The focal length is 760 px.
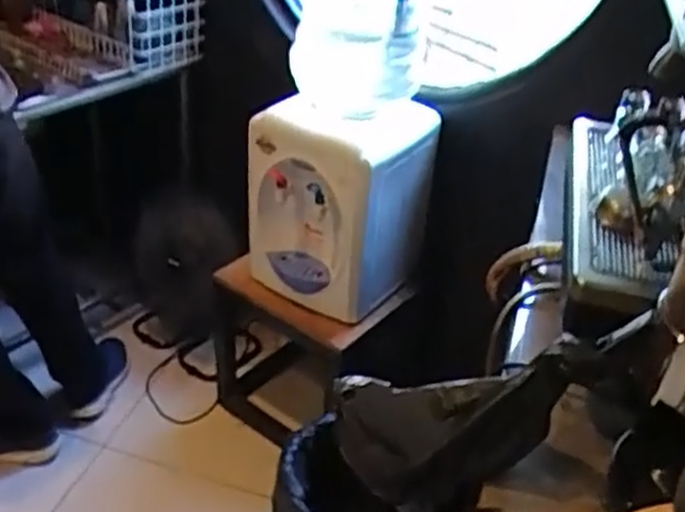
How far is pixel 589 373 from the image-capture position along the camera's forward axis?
2.299 ft

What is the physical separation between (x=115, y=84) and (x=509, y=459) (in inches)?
55.84

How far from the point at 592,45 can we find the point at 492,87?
21.7cm

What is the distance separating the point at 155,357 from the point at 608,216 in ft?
5.243

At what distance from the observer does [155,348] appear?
222.0 cm

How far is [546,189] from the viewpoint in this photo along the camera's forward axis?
1.346 metres

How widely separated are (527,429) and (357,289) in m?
0.904

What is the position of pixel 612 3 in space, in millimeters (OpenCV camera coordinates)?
(470, -441, 1321)

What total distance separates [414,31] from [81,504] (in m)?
1.310

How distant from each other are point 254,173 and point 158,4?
0.458 meters

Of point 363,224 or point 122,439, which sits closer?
point 363,224

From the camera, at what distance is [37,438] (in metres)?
1.786

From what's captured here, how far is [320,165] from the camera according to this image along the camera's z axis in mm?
1467

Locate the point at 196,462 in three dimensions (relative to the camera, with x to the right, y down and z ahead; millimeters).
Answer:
(-364, 515, 1886)

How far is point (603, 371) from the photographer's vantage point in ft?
2.288

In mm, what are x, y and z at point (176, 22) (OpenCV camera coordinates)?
(-380, -537, 1751)

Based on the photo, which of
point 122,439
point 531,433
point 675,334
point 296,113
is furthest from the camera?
point 122,439

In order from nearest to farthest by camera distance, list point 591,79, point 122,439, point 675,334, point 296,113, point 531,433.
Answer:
point 675,334
point 531,433
point 591,79
point 296,113
point 122,439

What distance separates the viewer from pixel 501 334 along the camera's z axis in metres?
1.015

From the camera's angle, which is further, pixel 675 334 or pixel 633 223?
pixel 633 223

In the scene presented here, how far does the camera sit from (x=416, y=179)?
5.673 feet

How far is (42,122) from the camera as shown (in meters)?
1.757
